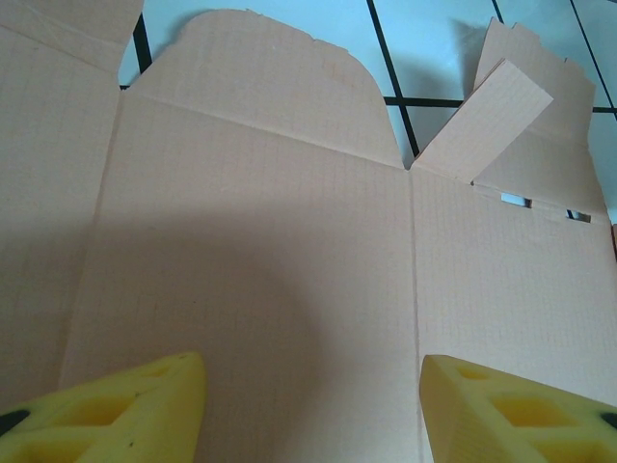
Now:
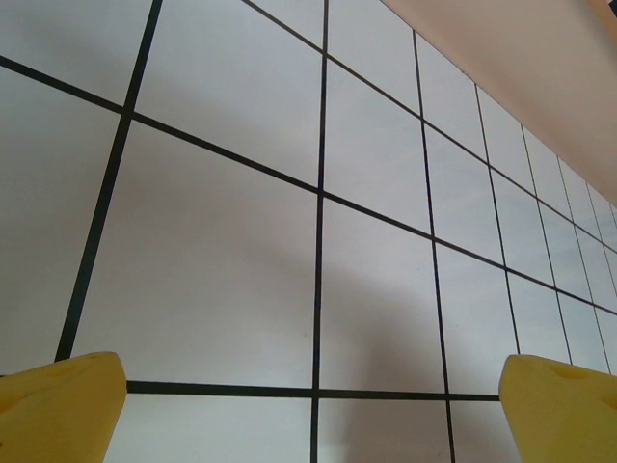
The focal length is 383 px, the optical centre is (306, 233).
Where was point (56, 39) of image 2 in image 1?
out of view
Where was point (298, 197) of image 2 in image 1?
out of view
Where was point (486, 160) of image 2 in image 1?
out of view
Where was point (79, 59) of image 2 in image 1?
out of view
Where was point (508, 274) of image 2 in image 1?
out of view
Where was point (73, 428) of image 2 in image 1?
on the gripper
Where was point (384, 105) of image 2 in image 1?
out of view
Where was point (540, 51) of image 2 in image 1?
out of view
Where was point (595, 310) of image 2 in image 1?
out of view
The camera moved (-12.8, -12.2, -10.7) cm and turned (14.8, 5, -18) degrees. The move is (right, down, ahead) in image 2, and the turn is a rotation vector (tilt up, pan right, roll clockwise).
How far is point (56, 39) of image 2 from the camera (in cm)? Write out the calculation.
Same point in image 1: out of view, so can't triangulate
Depth by eye ≈ 14.1 cm
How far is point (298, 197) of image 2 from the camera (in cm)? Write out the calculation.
Same point in image 1: out of view, so can't triangulate
Depth by eye ≈ 19.4 cm
